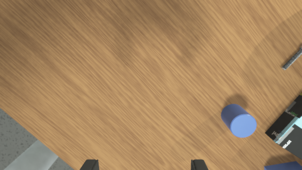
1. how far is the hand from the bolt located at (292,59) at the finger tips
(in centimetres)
I'd put it at 23 centimetres.
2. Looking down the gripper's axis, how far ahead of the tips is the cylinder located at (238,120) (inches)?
About 4 inches, forward only.
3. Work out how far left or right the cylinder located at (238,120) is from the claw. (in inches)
Probably 4 inches to the right.
